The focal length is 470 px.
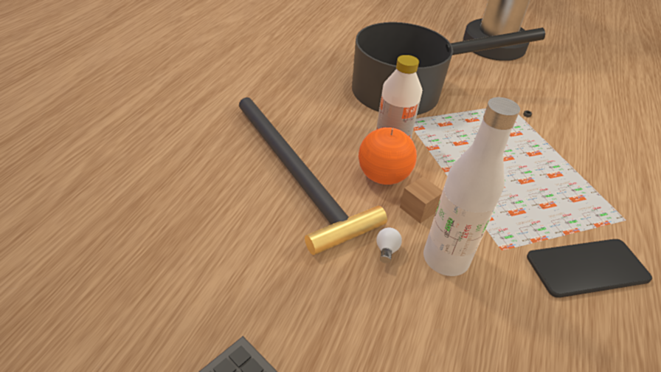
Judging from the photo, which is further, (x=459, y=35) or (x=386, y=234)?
(x=459, y=35)

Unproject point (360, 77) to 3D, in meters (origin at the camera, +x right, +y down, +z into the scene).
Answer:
(0.052, -0.188, 0.825)

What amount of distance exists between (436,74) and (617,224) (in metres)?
0.353

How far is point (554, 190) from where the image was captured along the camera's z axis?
0.716 metres

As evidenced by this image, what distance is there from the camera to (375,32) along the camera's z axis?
88.4 centimetres

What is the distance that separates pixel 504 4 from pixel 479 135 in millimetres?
606

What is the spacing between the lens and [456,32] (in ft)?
3.573

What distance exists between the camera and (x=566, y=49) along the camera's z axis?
1061mm

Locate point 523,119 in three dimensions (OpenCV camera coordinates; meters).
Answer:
(0.345, -0.118, 0.847)

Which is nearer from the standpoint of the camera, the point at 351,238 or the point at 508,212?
the point at 351,238

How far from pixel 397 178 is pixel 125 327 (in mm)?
387

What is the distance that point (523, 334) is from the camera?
53.6 cm

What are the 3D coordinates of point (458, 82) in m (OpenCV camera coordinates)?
(0.250, -0.203, 0.927)

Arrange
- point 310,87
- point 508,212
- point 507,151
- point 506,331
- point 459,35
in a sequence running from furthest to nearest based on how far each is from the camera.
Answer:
point 459,35, point 310,87, point 507,151, point 508,212, point 506,331

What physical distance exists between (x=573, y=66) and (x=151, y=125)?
2.799 ft

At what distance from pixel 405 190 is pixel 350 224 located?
96mm

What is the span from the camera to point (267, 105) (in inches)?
32.59

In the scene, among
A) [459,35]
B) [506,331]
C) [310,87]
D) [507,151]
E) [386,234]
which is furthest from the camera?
[459,35]

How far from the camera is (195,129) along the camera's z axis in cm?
76.5

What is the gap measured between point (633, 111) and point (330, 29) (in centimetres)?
62.8

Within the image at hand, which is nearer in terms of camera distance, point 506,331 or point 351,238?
point 506,331

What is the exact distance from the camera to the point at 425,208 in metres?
0.630

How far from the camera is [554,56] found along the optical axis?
3.393ft
